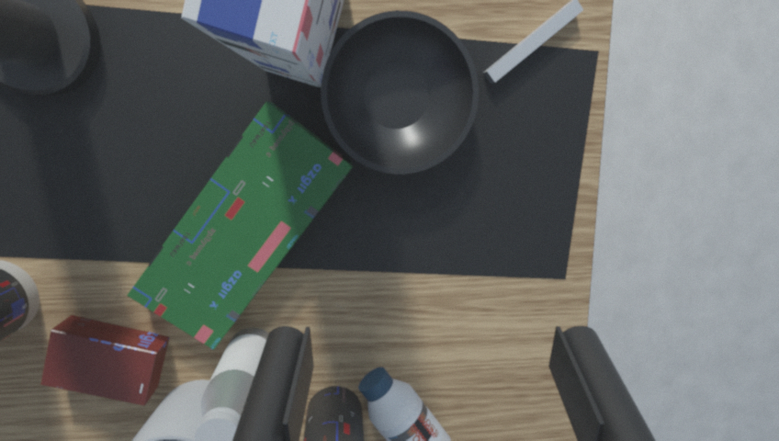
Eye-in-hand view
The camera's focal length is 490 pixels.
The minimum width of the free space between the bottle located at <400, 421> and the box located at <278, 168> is 12.7 cm.
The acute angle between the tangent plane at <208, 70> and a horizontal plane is 0°.
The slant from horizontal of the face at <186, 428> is 88°.
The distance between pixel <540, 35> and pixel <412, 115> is 12.5 cm.
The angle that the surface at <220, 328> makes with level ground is 0°.
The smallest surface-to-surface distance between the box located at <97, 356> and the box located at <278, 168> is 3.0 cm.
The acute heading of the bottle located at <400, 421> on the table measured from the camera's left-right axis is 56°.
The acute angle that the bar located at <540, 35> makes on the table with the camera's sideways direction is 39°.
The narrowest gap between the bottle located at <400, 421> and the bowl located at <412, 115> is 18.1 cm.
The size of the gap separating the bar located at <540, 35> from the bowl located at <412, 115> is 2.3 cm.
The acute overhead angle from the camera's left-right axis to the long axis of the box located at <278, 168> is 52°.
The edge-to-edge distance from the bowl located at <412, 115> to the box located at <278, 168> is 0.6 cm.
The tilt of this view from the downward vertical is 13°.
